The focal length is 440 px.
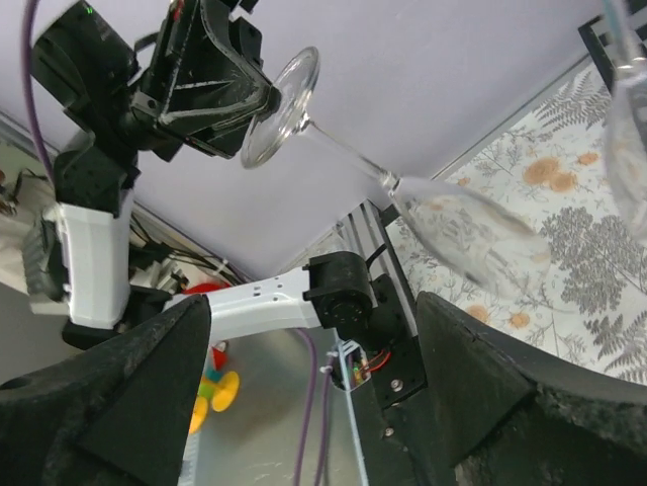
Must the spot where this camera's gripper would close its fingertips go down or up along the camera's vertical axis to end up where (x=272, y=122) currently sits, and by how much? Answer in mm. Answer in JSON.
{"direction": "up", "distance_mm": 88}

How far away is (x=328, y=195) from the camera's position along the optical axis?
81.6 cm

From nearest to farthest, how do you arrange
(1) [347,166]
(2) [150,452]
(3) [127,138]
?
(2) [150,452] → (3) [127,138] → (1) [347,166]

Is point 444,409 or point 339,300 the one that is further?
point 339,300

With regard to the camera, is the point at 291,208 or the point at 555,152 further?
the point at 291,208

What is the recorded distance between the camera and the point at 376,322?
1.769ft

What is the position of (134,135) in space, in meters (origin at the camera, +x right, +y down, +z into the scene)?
(-0.160, -0.091, 0.366)

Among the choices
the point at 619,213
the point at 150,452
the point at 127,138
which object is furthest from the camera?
the point at 619,213

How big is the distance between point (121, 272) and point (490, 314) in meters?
0.412

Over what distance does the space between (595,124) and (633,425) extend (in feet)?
2.010

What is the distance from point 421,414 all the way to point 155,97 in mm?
412

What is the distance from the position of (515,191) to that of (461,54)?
25.5 cm

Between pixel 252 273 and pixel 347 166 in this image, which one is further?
pixel 252 273

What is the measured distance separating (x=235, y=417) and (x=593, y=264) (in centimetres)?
58.0

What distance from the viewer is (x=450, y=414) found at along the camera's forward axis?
0.113m

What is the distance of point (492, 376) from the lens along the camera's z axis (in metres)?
0.087

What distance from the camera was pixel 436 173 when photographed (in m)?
0.776

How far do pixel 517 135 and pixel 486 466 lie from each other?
0.638 meters

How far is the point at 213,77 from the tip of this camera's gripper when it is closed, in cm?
19.4

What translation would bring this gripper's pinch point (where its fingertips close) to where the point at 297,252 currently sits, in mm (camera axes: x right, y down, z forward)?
(-49, 0, 739)

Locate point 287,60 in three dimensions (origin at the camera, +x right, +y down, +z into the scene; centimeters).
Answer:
(-5.5, -27.7, 66.5)

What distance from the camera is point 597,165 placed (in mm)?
514

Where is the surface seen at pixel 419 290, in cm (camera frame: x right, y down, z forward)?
(13.1, 6.5, 60.4)

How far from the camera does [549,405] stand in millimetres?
66

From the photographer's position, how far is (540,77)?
690 mm

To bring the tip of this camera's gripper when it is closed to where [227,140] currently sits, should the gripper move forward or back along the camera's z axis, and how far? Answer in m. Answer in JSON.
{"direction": "forward", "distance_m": 0.150}

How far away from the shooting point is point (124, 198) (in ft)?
1.345
